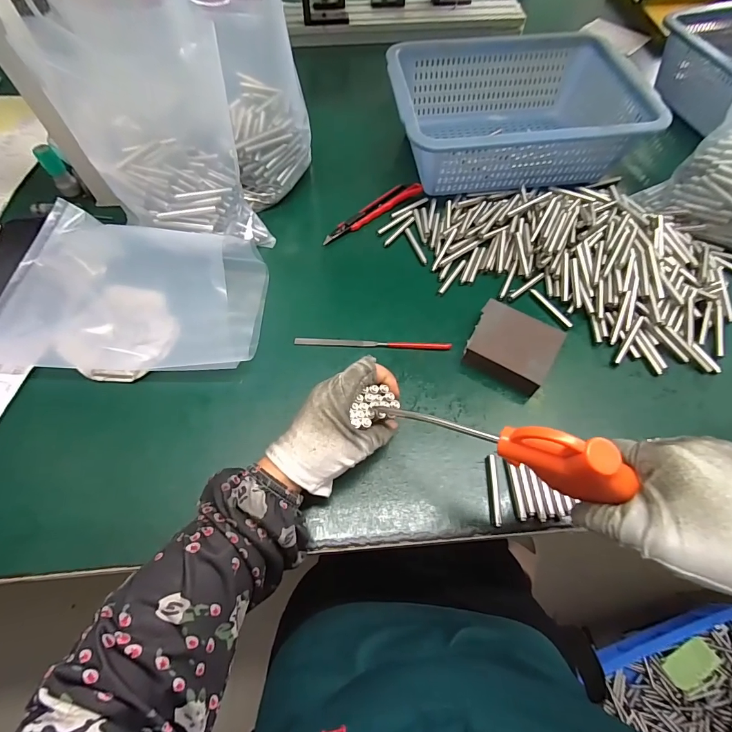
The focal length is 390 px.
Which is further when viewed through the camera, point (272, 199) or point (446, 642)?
point (272, 199)

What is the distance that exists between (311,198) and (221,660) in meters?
0.55

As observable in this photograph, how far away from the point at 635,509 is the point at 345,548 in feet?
0.67

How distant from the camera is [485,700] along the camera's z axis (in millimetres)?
253

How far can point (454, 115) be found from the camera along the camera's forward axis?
2.008ft

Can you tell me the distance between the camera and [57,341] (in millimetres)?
407

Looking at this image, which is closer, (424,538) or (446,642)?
(424,538)

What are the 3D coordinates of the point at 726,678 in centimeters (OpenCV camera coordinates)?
(70.5, 61.1, 77.3)

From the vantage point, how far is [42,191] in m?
0.55

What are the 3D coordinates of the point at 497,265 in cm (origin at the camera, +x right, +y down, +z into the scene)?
(15.2, -11.6, 45.5)

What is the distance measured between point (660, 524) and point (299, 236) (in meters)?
0.52

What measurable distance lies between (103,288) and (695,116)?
84.1cm

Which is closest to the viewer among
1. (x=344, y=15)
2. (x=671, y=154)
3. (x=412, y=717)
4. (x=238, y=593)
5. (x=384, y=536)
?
(x=412, y=717)

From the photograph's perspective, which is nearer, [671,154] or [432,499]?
[432,499]

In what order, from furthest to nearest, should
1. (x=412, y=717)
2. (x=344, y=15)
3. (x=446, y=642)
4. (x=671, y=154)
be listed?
(x=344, y=15), (x=671, y=154), (x=446, y=642), (x=412, y=717)

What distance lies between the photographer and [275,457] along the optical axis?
0.30 m

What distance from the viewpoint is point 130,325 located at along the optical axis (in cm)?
40.4

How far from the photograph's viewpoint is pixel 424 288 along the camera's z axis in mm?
451

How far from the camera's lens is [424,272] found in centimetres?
46.2

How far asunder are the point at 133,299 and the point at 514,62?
61.7 cm

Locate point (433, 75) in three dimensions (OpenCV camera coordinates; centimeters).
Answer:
(9.9, -42.6, 58.0)

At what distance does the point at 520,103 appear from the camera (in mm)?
613

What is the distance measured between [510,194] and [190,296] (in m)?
0.41
